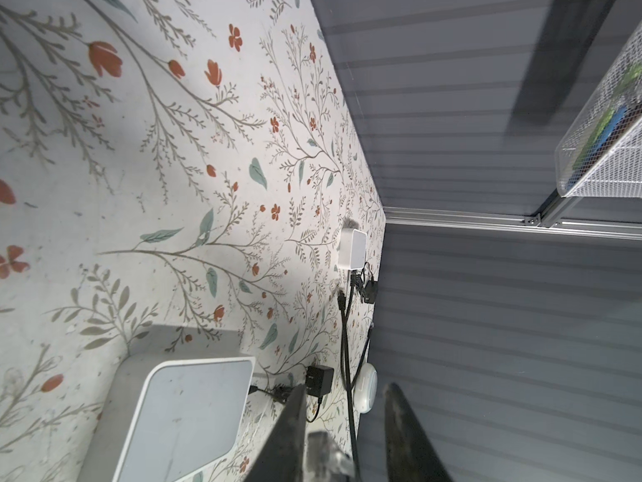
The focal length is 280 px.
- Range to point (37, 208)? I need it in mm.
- Point (37, 208) sits 131 mm from the camera.
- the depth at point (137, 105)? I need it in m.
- The estimated depth of point (137, 105) from the camera is 0.165 m.
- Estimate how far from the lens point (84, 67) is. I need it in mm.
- In this image, the depth of point (84, 67) is roughly 141 mm.
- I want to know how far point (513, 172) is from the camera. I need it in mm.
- In camera coordinates, point (513, 172) has a depth of 590 mm.
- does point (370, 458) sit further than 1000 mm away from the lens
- no
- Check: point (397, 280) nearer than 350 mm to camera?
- no
